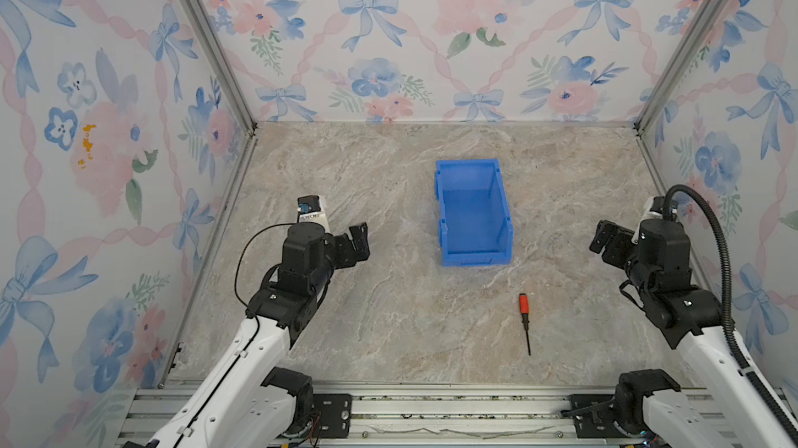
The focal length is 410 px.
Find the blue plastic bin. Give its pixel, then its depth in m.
(474, 217), 1.047 m
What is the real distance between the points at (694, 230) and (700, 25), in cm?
50.3
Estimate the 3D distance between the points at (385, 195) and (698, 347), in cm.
73.0
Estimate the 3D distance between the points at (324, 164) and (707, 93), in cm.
98.4
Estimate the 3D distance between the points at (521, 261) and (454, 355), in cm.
26.2
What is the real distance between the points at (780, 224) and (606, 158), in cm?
42.3
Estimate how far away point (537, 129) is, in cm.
121.7
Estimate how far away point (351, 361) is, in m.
0.820
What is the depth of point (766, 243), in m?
0.820
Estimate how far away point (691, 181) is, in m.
1.045
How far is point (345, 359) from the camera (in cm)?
82.2
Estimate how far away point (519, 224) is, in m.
1.015
